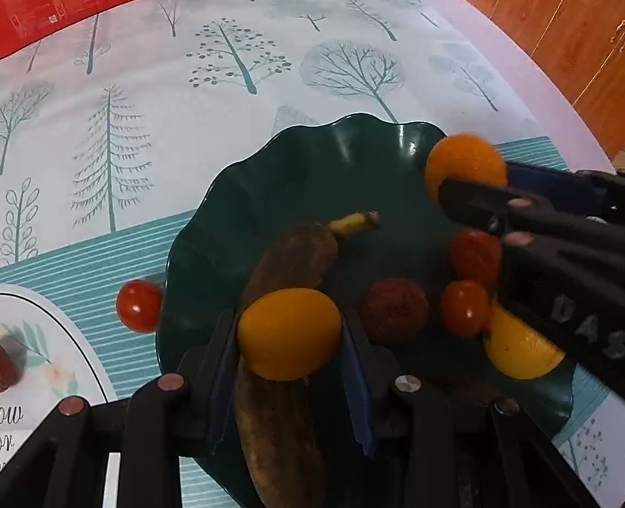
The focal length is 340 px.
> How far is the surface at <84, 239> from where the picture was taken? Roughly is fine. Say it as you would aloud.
seventeen centimetres
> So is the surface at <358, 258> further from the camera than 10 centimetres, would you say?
yes
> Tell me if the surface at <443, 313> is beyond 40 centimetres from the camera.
no
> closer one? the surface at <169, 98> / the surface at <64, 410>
the surface at <64, 410>
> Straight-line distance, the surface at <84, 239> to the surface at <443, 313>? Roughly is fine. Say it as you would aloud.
twenty-one centimetres
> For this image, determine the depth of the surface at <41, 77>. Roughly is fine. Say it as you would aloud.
twenty-two centimetres
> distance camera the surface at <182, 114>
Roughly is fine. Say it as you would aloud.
twenty-two centimetres
